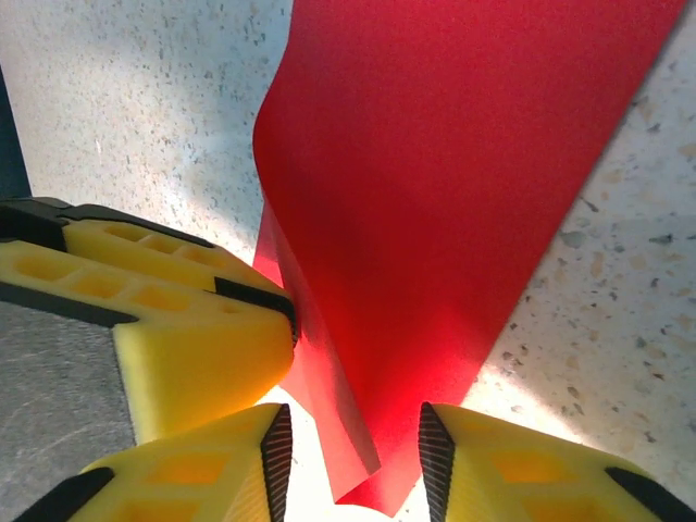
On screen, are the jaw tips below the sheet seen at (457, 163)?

Yes

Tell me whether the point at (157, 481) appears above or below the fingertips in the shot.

Below

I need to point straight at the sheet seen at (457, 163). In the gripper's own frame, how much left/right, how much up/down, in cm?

Right 2.3 centimeters / up 5.0 centimeters

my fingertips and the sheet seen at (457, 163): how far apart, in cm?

Around 6.2 centimeters

